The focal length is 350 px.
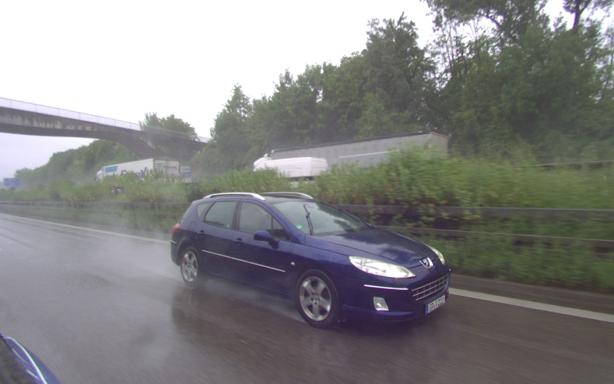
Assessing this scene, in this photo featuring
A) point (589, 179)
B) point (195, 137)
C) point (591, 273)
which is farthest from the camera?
point (195, 137)

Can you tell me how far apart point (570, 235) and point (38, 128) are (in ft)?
168

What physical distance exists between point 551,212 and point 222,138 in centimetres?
5065

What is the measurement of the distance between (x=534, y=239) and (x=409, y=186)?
2272 mm

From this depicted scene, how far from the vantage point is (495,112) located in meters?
27.6

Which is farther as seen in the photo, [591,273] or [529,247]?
[529,247]

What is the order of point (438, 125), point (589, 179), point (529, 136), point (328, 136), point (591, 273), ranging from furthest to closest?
point (328, 136) → point (438, 125) → point (529, 136) → point (589, 179) → point (591, 273)

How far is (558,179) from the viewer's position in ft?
19.7

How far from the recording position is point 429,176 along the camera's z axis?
6870 millimetres

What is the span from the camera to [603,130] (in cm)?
2372

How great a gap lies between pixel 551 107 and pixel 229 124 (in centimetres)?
4186

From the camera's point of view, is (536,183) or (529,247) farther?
(536,183)

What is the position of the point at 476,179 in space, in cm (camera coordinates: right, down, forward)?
(323, -23, 667)

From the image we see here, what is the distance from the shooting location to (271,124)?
45.8 m

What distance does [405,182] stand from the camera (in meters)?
6.94

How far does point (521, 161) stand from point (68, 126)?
5177 cm

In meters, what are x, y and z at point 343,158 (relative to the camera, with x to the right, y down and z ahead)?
(2.08, -1.87, 19.92)

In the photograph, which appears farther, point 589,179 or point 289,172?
point 289,172

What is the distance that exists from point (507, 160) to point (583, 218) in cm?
168

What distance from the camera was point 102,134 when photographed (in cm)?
4889

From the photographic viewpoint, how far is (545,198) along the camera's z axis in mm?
5826

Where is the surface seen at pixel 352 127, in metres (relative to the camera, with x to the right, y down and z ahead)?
(5.22, -7.29, 40.87)

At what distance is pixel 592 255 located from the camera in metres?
4.92
